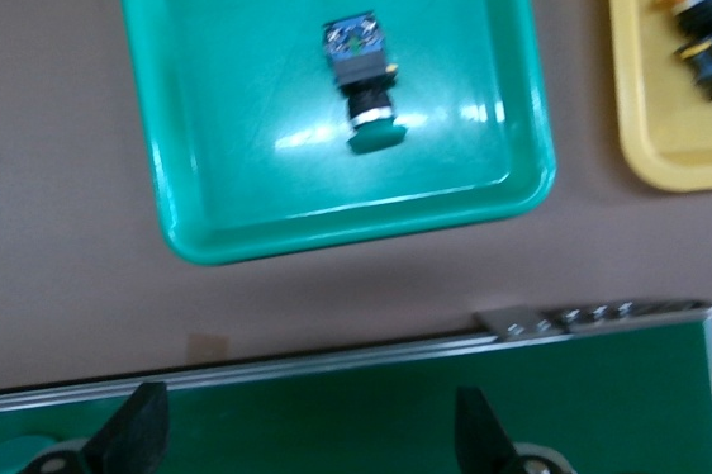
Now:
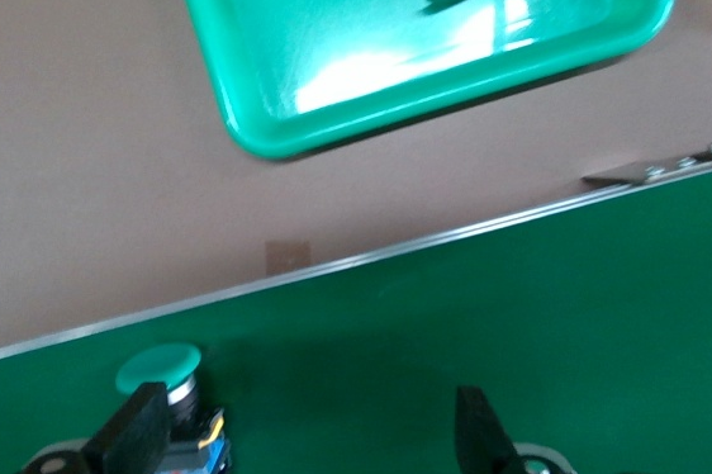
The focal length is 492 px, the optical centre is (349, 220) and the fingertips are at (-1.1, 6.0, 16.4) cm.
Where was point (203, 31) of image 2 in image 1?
[152, 143]
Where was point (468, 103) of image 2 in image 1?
[380, 238]
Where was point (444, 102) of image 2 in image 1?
[360, 236]
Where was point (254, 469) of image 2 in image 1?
out of view
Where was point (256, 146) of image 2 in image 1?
[188, 253]
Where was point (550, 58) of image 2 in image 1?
[451, 212]
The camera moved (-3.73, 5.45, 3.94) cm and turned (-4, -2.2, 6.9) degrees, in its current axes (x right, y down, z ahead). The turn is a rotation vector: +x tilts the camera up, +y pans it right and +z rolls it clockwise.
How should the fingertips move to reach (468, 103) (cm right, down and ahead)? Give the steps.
Same point in image 1: (380, 238)
Lens distortion: small
Corrected for the turn = (380, 238) rotated by (4, 2.2, -6.9) degrees = (399, 199)
Shift in y = 199 - 103 = 96 px
Pixels from centre = 199 - 220 = -21 px
Depth = (focal length · move down - pixels from centre · move ahead) / shift = (492 · 5.45 - (-21) · 3.94) / 96 = (2681.4 - (-82.74)) / 96 = 2764.14 / 96 = 28.8 cm
Right of the camera = (x - centre x) · depth / focal length = (468 - 349) · 28.8 / 492 = 7.0 cm
Down from the camera = (y - centre y) · depth / focal length = (103 - 220) · 28.8 / 492 = -6.8 cm
Offset = (right, down, depth) - fingertips = (7.0, -6.8, 28.8) - (-1.1, 6.0, 16.4) = (8.1, -12.8, 12.4) cm
Would the fingertips close on that exact spot? no
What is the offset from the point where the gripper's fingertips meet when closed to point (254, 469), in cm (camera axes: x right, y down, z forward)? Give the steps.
Same point in image 1: out of view, so can't triangulate
Depth by eye ≈ 25.8 cm
Right of the camera = (x - centre x) · depth / focal length = (254 - 349) · 25.8 / 492 = -5.0 cm
Down from the camera = (y - centre y) · depth / focal length = (469 - 220) · 25.8 / 492 = 13.1 cm
Offset = (right, down, depth) - fingertips = (-5.0, 13.1, 25.8) - (-1.1, 6.0, 16.4) = (-3.9, 7.1, 9.4) cm
Would the fingertips close on that exact spot? no
